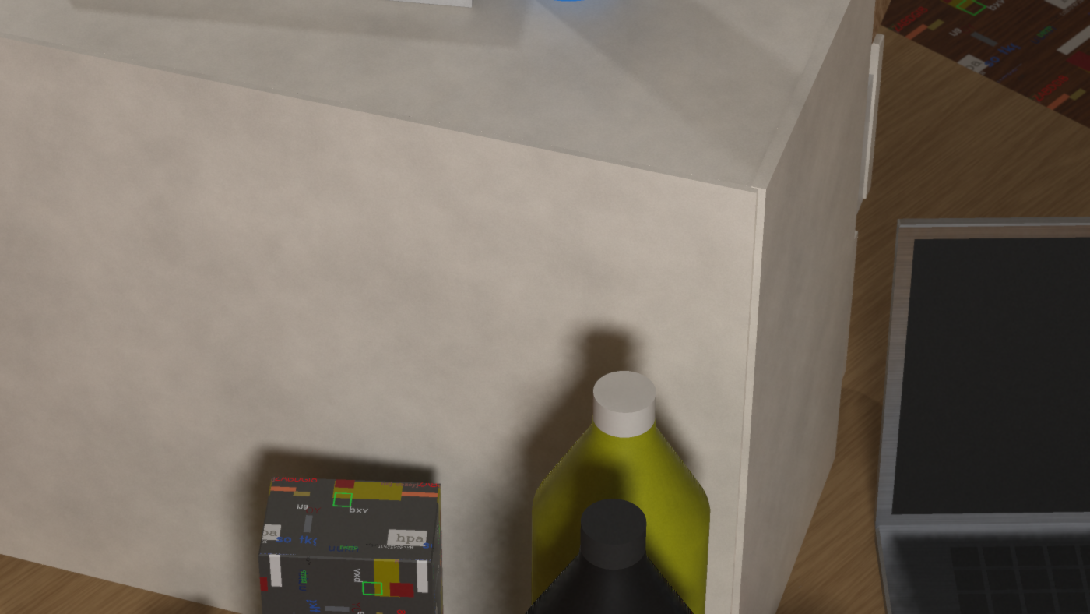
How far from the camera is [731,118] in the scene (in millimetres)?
1576

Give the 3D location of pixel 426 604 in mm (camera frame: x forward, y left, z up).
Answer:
(1663, 62, -154)

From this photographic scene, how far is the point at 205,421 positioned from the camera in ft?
5.76

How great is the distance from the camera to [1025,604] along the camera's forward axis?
183.8 cm

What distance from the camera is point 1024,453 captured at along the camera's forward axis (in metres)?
1.86

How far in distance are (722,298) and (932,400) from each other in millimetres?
294

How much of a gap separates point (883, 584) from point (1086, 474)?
13.6cm

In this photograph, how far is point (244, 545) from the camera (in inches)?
71.21

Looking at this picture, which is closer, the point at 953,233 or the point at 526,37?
the point at 526,37

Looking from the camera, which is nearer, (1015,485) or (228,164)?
(228,164)

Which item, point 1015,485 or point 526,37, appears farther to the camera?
point 1015,485

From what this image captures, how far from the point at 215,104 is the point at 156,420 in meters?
0.23

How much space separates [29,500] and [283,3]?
1.208 ft

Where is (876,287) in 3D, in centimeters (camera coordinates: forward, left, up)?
(207.2, -21.4, 1.3)

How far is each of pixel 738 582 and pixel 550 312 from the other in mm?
194

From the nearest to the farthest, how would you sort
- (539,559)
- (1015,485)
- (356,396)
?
(539,559) → (356,396) → (1015,485)

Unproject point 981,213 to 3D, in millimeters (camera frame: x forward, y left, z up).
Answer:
(2130, -290, 62)

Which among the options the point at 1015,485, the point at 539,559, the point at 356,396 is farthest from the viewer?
the point at 1015,485

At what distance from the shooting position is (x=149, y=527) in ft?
5.99

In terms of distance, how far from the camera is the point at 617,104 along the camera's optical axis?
1584mm

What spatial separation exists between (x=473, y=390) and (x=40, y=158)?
0.26m

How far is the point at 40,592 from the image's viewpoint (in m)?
1.86

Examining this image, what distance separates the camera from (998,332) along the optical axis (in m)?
1.81
